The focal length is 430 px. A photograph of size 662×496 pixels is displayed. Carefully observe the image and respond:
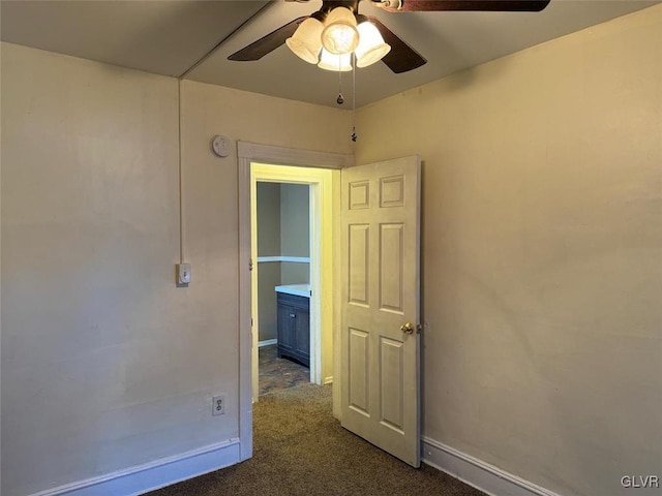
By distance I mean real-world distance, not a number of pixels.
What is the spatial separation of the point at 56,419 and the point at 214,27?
2133mm

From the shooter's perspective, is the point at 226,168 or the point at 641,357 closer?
the point at 641,357

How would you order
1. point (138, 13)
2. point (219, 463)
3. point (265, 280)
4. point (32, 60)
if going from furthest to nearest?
point (265, 280) → point (219, 463) → point (32, 60) → point (138, 13)

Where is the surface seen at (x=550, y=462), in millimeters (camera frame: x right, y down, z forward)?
(1107, 1081, 2150)

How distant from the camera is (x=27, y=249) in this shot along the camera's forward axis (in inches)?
85.1

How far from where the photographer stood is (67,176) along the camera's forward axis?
7.44 ft

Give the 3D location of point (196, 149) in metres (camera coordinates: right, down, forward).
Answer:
(-0.85, -0.62, 2.67)

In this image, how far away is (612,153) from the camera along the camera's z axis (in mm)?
1918

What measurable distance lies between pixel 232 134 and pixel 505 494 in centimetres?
269

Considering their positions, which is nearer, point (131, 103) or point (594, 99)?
point (594, 99)

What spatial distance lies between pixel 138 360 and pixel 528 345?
2.18 meters

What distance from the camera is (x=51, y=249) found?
222 centimetres

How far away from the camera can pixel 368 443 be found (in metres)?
3.05

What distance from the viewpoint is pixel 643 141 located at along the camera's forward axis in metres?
1.83

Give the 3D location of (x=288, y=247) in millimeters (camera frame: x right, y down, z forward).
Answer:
(-592, -7, 5887)

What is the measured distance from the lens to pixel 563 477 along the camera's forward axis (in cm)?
210

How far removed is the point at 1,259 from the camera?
82.6 inches

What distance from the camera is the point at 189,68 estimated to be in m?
2.45

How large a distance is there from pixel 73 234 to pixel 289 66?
150 centimetres

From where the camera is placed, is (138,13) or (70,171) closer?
(138,13)

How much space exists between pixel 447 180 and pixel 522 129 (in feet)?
1.73

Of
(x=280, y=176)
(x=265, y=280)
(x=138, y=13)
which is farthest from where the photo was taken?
(x=265, y=280)

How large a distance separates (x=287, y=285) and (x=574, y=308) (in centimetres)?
374
